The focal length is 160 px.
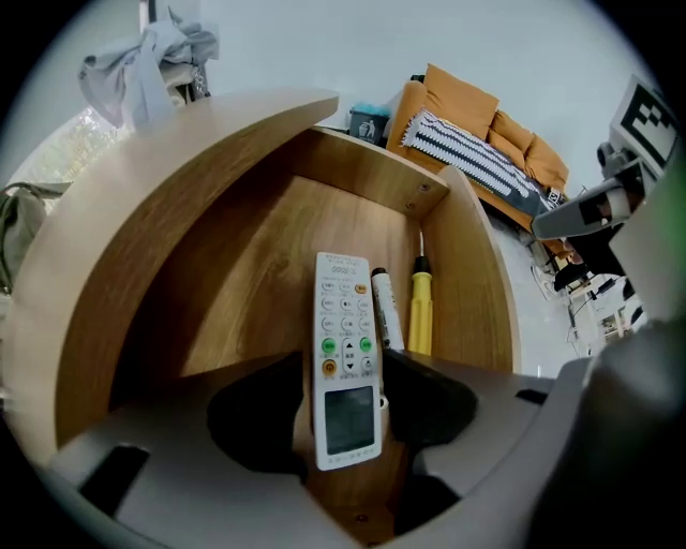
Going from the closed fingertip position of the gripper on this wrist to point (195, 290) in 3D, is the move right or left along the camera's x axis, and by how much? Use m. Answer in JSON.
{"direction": "left", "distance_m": 0.127}

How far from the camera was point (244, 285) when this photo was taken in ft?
0.389

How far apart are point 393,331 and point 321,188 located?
0.180 m

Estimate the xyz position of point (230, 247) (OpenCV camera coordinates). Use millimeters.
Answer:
(-100, -24, 128)

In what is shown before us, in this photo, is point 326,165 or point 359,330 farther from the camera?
point 326,165

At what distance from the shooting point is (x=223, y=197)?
0.480 feet

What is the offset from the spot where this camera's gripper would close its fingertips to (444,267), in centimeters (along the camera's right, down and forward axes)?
(8.9, -5.9, 3.2)

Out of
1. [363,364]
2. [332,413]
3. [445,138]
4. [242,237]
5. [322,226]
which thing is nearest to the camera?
[332,413]

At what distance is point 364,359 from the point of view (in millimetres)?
100

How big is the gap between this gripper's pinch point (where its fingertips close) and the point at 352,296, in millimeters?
37

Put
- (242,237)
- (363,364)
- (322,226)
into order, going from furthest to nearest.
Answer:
(322,226) → (242,237) → (363,364)

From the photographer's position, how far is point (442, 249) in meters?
0.151

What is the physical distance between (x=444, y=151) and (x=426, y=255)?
755 mm

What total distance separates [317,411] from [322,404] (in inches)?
0.53

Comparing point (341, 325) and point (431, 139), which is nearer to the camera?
point (341, 325)

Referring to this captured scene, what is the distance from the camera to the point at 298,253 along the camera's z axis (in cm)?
14.3

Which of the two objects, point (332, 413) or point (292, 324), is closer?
point (332, 413)

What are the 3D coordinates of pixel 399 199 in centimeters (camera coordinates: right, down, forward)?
(7.2, -9.4, 19.1)

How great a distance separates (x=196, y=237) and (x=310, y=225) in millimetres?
113

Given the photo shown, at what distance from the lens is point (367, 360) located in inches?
4.04

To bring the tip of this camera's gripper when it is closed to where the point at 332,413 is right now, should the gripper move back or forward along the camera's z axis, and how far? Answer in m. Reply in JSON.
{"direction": "back", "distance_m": 0.034}

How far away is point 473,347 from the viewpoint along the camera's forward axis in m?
0.086

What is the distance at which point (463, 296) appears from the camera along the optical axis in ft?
0.361

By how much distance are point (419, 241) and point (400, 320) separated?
0.349 feet

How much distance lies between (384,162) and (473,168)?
80.9cm

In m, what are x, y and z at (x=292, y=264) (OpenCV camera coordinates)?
(-0.044, -0.008, 0.137)

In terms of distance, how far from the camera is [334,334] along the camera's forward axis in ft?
0.319
